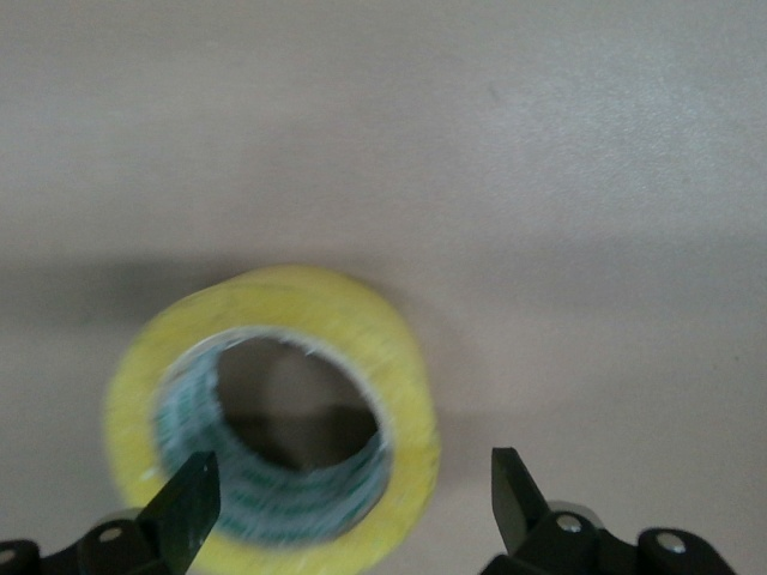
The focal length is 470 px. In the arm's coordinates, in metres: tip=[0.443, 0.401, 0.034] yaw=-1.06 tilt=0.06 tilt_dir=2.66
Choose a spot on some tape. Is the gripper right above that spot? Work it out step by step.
Tape: at (361, 324)
Where the gripper would land: (362, 427)
Gap right in the picture ≈ 0.005 m
Gap up in the picture ≈ 0.052 m
Picture right, in the arm's axes = (cos(yaw), sin(yaw)) = (cos(-1.06), sin(-1.06)) = (0.489, -0.872)
Picture up, in the arm's axes = (-sin(yaw), cos(yaw)) = (0.872, 0.489)
Move = gap right · picture right + gap up · picture up = 0.005 · (0.489, -0.872) + 0.052 · (0.872, 0.489) = (0.048, 0.021) m
Target = tip + move = (0.443, 0.401) + (0.048, 0.021) = (0.491, 0.422) m
Distance to move = √(0.048² + 0.021²) = 0.052 m
Lined up (within 0.02 m)? 0.052 ≥ 0.02, so no
